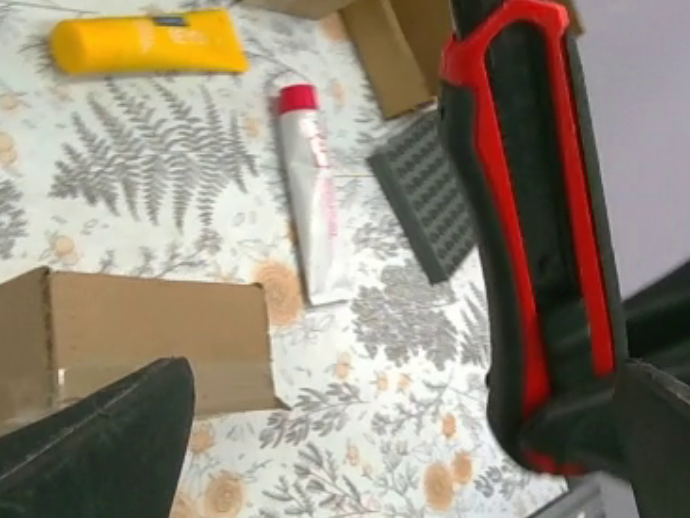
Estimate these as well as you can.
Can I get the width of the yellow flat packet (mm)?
Approximately 33 millimeters.

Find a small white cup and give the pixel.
There isn't a small white cup in this view.

